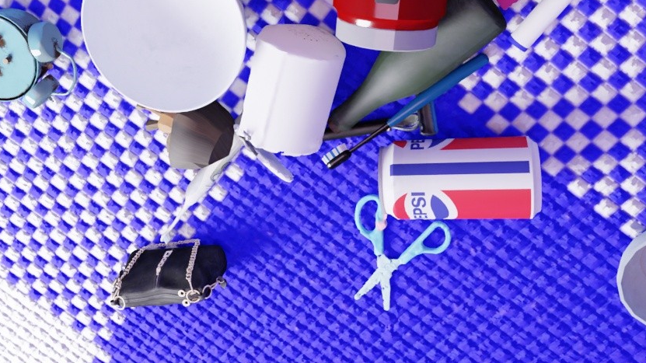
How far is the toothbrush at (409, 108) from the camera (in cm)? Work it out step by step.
Edge pixels: (324, 165), (486, 57)
Physical span across the line of sight ≈ 16.9 cm
Apparent span = √((486 - 324)² + (165 - 57)²) = 195 px
Focal length ≈ 710 px
Distance from the camera = focal length · physical span / apparent span = 710 · 16.9 / 195 = 61.5 cm
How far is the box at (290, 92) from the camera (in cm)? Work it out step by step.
Edge pixels: (311, 25), (272, 172)
Physical span across the line of sight ≈ 13.3 cm
Apparent span = √((311 - 272)² + (172 - 25)²) = 152 px
Distance from the camera = focal length · physical span / apparent span = 710 · 13.3 / 152 = 62.1 cm
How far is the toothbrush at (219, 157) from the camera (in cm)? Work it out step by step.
Edge pixels: (239, 136), (160, 240)
Physical span across the line of sight ≈ 13.0 cm
Apparent span = √((239 - 160)² + (240 - 136)²) = 131 px
Distance from the camera = focal length · physical span / apparent span = 710 · 13.0 / 131 = 70.5 cm
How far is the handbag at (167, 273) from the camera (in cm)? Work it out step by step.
Edge pixels: (113, 285), (226, 282)
Physical span across the line of sight ≈ 11.5 cm
Apparent span = √((226 - 113)² + (285 - 282)²) = 113 px
Distance from the camera = focal length · physical span / apparent span = 710 · 11.5 / 113 = 72.3 cm
